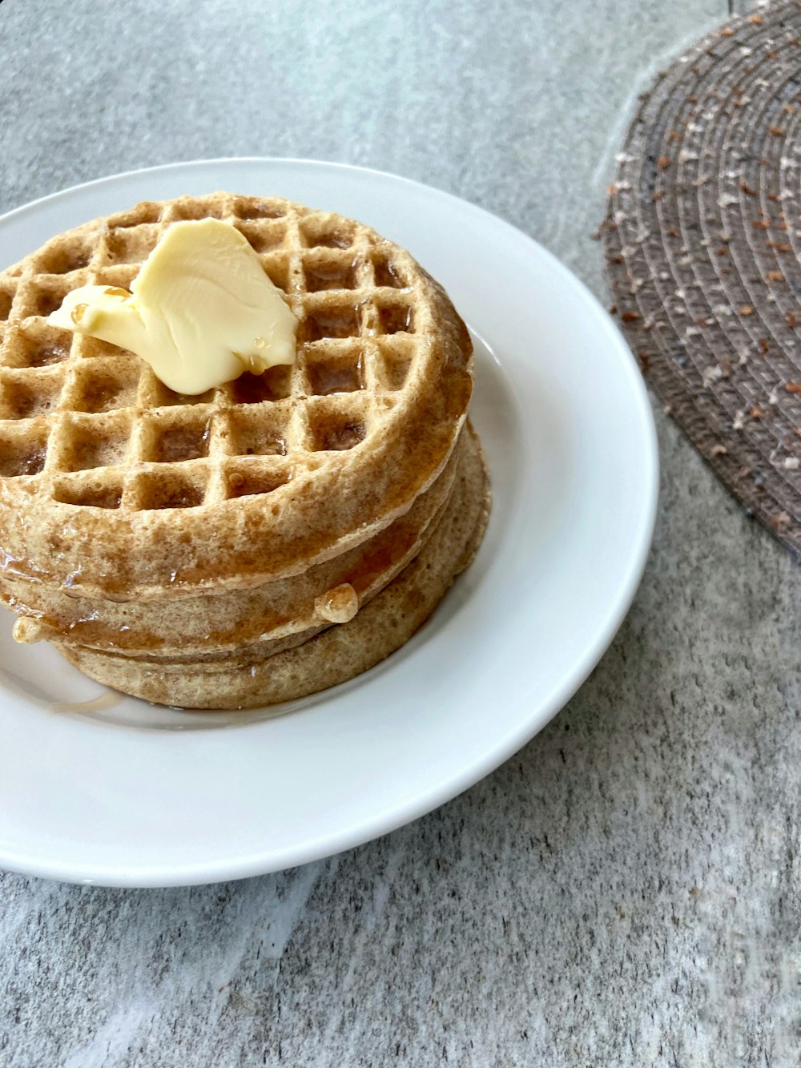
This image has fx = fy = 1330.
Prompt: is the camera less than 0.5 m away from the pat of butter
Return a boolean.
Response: True

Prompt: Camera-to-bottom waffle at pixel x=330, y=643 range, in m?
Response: About 0.264 m.

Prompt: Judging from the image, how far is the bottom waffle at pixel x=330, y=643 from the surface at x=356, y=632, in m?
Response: About 0.006 m.

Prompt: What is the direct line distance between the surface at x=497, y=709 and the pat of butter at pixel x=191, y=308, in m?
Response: About 0.095 m.

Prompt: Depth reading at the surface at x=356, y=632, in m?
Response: About 0.265 m.

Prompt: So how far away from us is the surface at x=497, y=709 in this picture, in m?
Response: About 0.248 m.

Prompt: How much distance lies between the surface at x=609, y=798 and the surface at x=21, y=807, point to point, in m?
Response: About 0.114 m.

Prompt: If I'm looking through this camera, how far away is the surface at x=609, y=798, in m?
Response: About 0.267 m.

